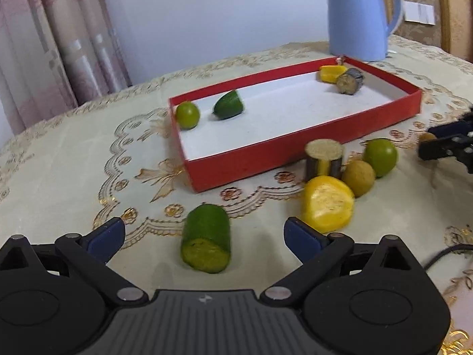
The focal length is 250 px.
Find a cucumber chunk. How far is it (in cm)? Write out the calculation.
Location: (207, 242)
Edges: (182, 238), (230, 238)
Size in pixels = 230 − 182 = 48 px
Physical size ≈ 3.1 cm
Depth = focal length × physical size / size in pixels = 250 × 3.1 / 48 = 16.1 cm
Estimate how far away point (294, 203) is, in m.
0.20
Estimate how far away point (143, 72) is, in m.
1.28
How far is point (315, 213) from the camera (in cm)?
15.9
